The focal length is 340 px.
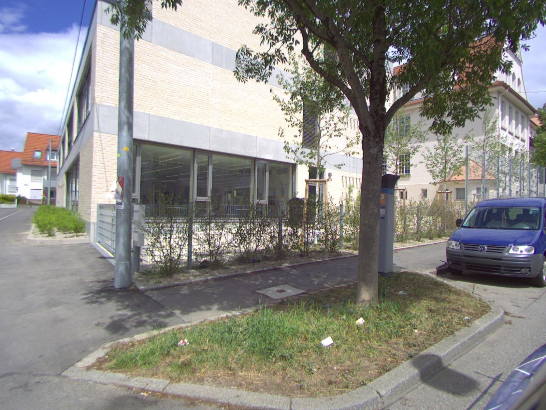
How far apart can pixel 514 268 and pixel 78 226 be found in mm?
12992

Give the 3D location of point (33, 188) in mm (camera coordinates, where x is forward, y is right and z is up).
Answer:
(47961, -35289, 2349)

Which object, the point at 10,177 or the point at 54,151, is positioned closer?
the point at 54,151

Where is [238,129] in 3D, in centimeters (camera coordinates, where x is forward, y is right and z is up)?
(1521, -155, 327)

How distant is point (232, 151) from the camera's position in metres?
15.0

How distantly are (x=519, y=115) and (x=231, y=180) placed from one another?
102 feet

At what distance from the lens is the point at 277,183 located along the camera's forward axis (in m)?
19.2

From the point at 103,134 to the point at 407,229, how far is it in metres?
11.0

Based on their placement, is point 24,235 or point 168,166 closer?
point 24,235

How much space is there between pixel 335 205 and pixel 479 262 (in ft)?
10.8

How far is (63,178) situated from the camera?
83.1ft

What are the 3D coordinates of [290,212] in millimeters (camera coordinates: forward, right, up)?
(8479, 428, -178)

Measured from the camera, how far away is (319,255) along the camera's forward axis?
857 centimetres

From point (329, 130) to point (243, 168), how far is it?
1127 centimetres

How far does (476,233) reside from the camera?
760 centimetres

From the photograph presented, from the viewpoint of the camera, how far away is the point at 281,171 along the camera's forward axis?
18.8 metres

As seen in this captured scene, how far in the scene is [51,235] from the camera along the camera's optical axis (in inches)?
428

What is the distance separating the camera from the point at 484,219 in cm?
923

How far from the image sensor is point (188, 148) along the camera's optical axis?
13784 mm

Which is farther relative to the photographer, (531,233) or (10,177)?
(10,177)

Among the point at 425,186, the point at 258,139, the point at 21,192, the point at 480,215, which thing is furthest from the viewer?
the point at 21,192

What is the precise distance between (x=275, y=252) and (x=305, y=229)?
3.06ft

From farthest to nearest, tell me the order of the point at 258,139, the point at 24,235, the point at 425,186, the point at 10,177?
the point at 10,177
the point at 425,186
the point at 258,139
the point at 24,235
